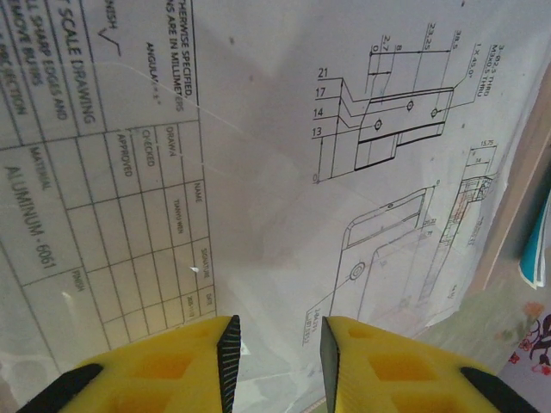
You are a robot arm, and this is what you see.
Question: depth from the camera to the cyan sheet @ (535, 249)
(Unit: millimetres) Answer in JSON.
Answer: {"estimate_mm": 231}

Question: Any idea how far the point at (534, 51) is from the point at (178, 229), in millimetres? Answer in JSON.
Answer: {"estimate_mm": 153}

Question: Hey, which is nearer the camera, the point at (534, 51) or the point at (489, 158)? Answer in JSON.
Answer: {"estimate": "point at (534, 51)"}

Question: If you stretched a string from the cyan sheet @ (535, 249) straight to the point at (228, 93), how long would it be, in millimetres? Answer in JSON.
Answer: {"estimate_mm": 254}

